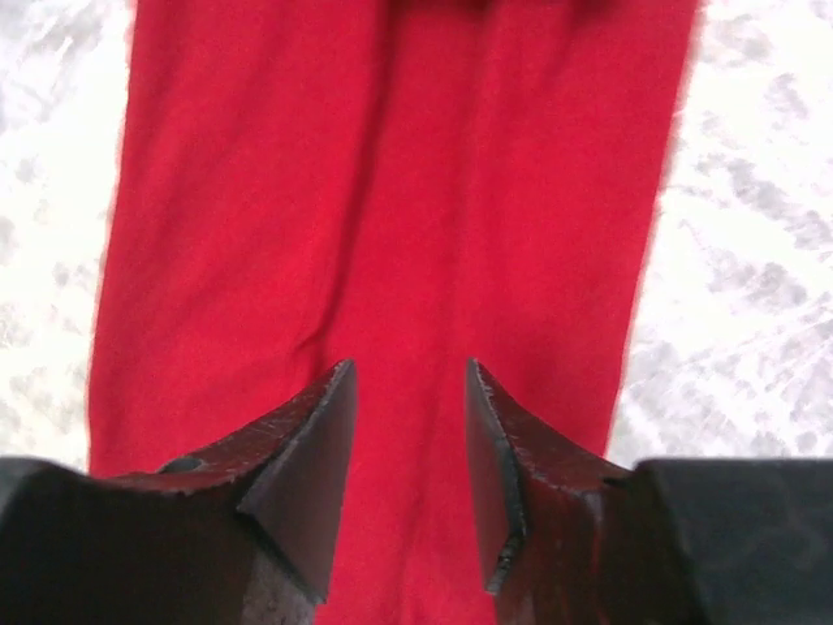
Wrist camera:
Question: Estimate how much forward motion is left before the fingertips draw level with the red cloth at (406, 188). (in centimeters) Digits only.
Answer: 11.9

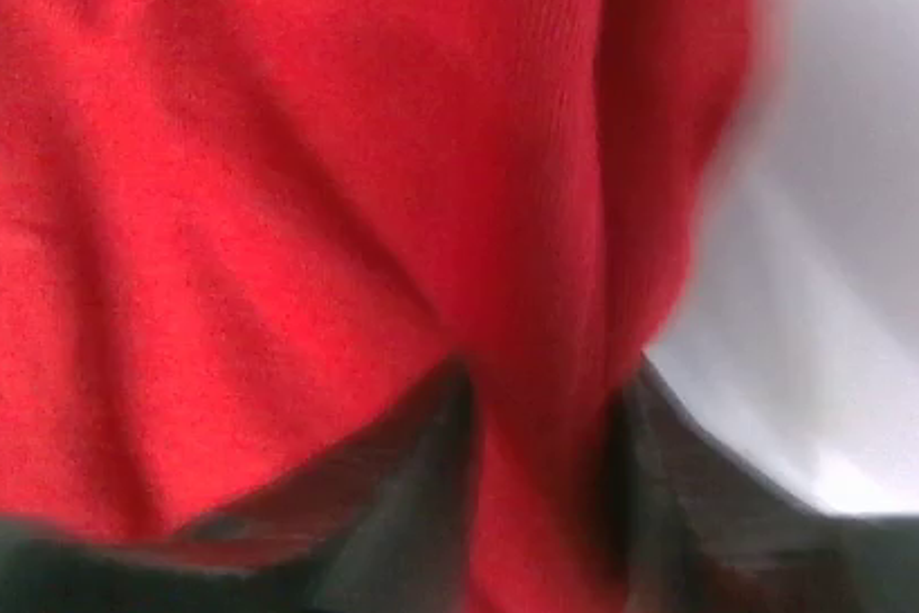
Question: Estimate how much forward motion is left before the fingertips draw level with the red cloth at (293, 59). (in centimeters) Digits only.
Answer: 3.8

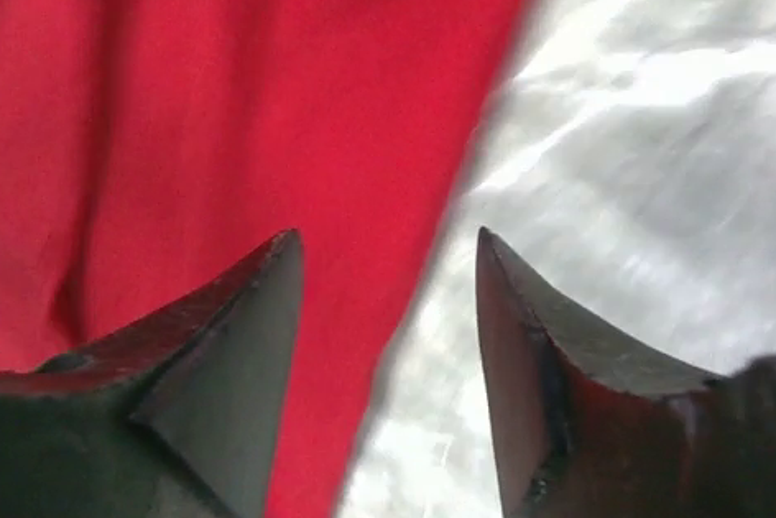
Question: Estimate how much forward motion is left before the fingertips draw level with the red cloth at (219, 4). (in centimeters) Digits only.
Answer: 9.4

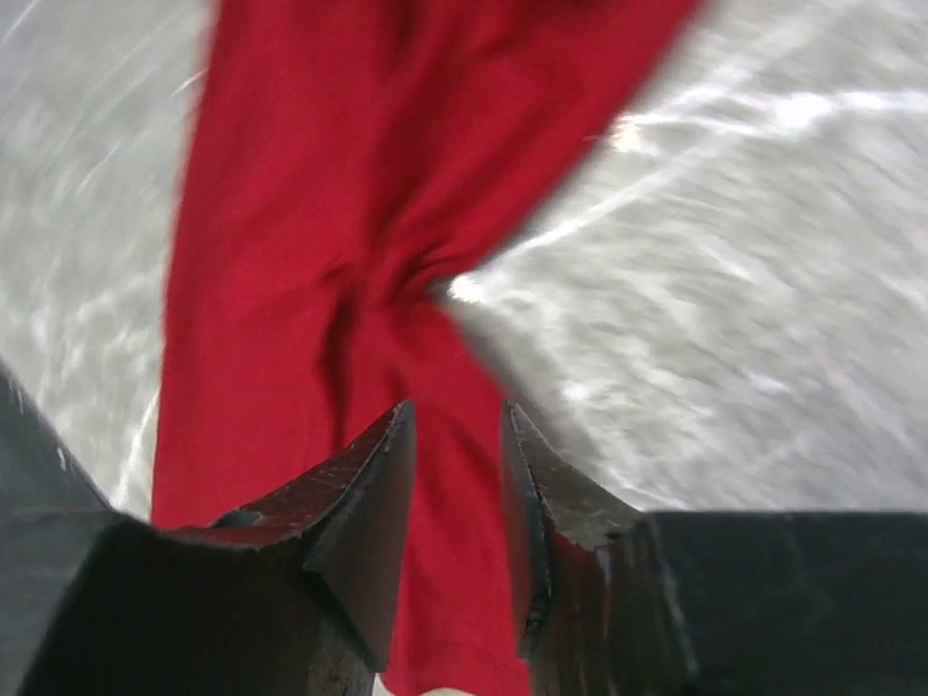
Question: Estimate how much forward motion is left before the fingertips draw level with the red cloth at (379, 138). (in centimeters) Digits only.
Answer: 13.7

